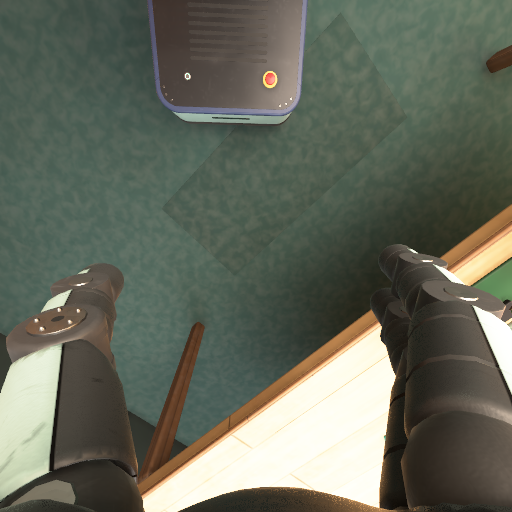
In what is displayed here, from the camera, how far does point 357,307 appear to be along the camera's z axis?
4.562 feet

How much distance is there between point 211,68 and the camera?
2.532ft

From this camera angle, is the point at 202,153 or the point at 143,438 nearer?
the point at 202,153

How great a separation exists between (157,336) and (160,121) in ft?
3.724

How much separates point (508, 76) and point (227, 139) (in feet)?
4.097

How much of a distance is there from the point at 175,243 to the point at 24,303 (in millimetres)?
917

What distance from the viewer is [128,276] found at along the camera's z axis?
4.187 ft

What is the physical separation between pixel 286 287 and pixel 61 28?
4.804 feet

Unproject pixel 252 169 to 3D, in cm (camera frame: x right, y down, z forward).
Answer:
(-1.6, -40.5, 111.7)

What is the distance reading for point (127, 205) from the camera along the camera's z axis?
115.5cm

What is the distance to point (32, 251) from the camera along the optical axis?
1.213m

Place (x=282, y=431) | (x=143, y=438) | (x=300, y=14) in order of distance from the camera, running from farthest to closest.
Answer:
(x=143, y=438), (x=300, y=14), (x=282, y=431)

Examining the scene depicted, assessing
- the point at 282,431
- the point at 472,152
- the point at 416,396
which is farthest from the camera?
the point at 472,152

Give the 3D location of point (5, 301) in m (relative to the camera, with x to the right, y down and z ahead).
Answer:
(-1.363, 0.248, 1.299)

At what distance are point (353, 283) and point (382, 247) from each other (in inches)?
9.68

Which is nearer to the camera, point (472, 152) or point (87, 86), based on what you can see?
point (87, 86)

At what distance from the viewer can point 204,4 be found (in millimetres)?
718

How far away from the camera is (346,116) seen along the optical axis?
105.8 centimetres

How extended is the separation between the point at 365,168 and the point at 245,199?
1.939ft

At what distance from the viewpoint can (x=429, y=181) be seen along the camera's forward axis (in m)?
1.168

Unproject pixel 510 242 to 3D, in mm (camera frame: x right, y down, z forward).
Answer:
(453, -24, 425)

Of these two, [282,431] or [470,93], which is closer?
[282,431]

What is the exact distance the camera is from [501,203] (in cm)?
121.7
